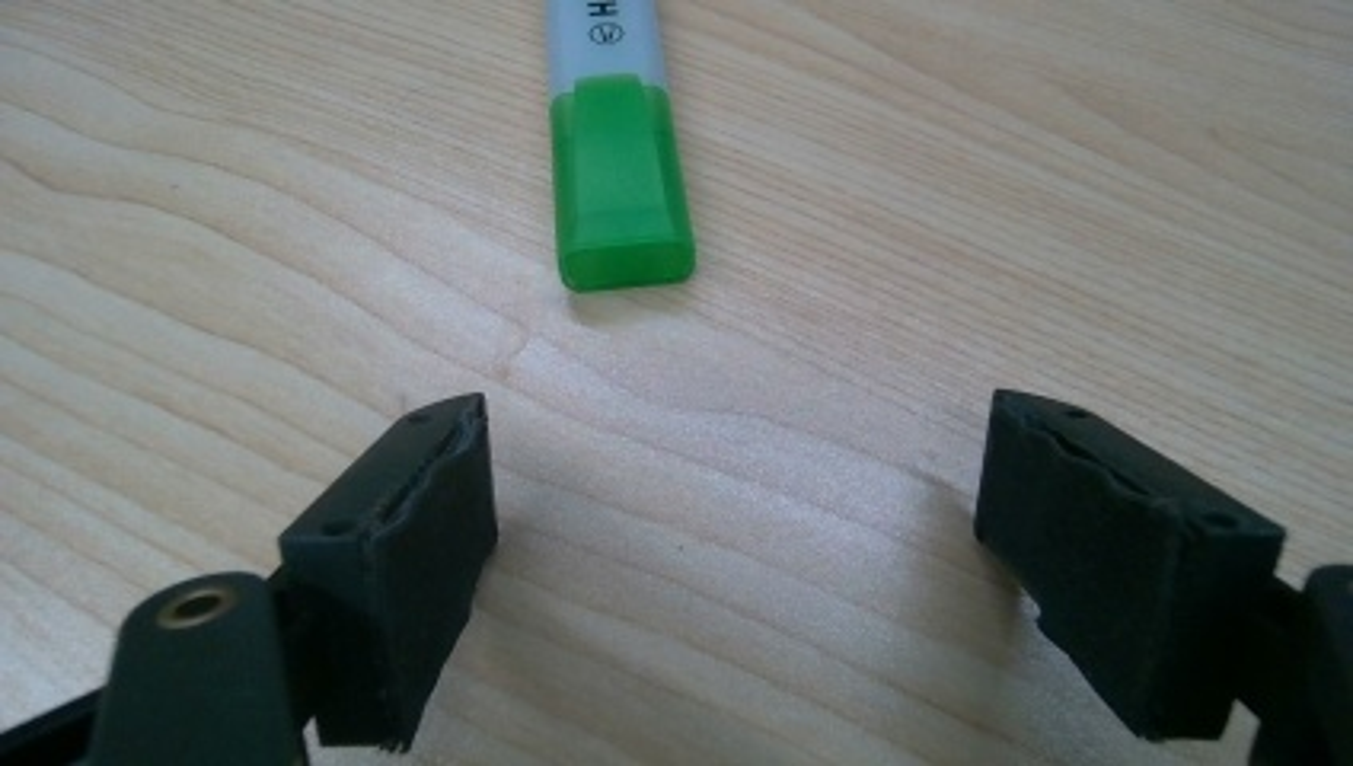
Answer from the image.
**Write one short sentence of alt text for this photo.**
An open black gripper faces a green-capped highlighter on a wood-grain surface.

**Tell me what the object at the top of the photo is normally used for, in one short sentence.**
It is normally used for marking text in a bright colour so it stands out.

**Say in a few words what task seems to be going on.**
Probably picking up a highlighter

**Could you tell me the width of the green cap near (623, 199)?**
In reality, the green cap near (623, 199) is 0.022 metres wide.

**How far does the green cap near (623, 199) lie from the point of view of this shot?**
In camera coordinates, the green cap near (623, 199) has a depth of 0.123 metres.

